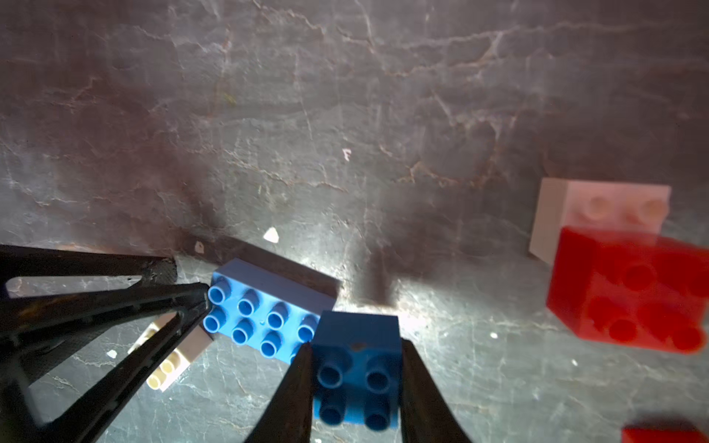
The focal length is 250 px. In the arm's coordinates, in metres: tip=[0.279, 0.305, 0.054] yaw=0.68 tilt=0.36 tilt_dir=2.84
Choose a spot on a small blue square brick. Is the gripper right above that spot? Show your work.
Small blue square brick: at (356, 380)
Spot straight below the gripper: (351, 359)
Gap right in the picture ≈ 0.003 m
Gap up in the picture ≈ -0.001 m
Picture right, in the arm's axes = (cos(yaw), sin(yaw)) = (cos(0.68), sin(0.68)) = (0.778, 0.629)
Picture up, in the arm's axes = (-sin(yaw), cos(yaw)) = (-0.629, 0.778)
Move = gap right × picture right + gap up × picture up = 0.003 × (0.778, 0.629) + (-0.001) × (-0.629, 0.778) = (0.003, 0.001) m
Target = tip + move = (0.279, 0.305) + (0.003, 0.001) = (0.282, 0.306) m
Distance to move = √(0.003² + 0.001²) = 0.003 m
Lined up (within 0.02 m)? 0.003 < 0.02, so yes
